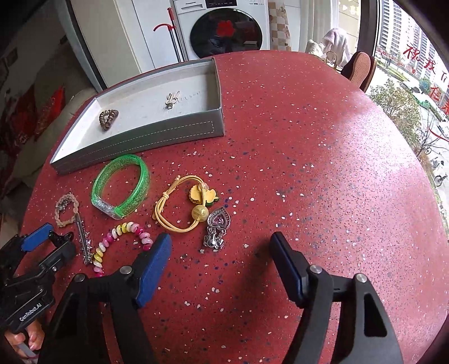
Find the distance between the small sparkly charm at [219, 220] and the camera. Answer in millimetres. 131
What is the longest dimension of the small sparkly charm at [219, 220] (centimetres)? 3.3
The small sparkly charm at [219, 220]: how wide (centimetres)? 1.4
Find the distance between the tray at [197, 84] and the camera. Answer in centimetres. 26.3
